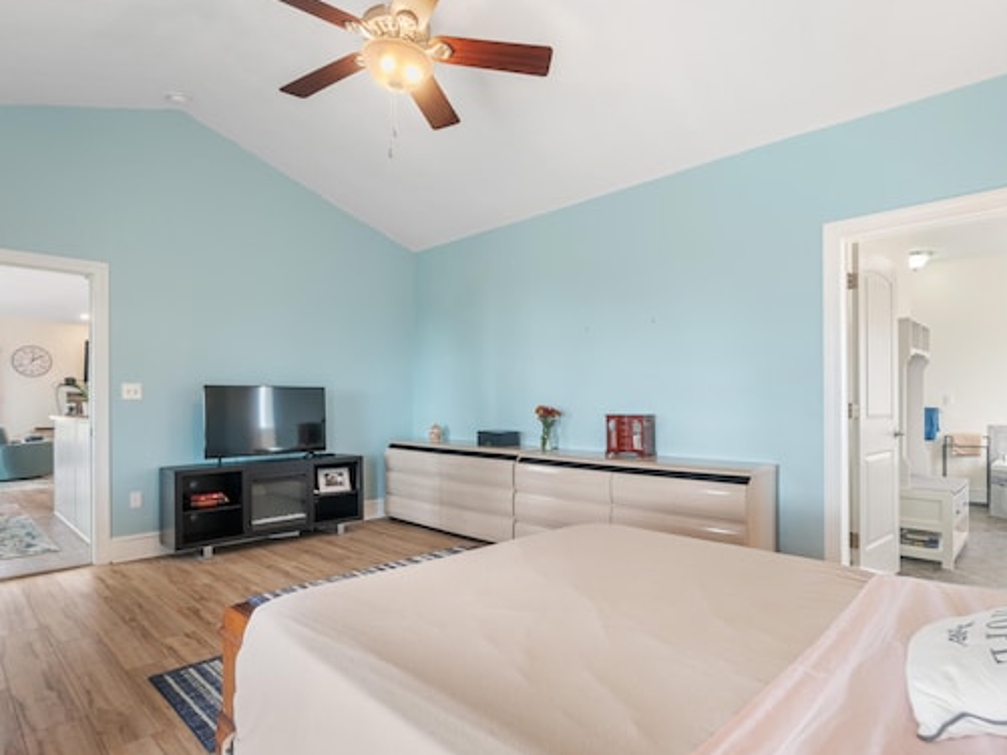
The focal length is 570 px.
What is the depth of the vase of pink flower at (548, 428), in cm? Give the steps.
Edge pixels: (547, 405), (554, 450)
Physical size ≈ 35.7 cm
Size in pixels = √((554 - 547)² + (450 - 405)²) = 46 px
Distance from the camera = focal length × physical size / size in pixels = 570 × 35.7 / 46 = 442.4 cm
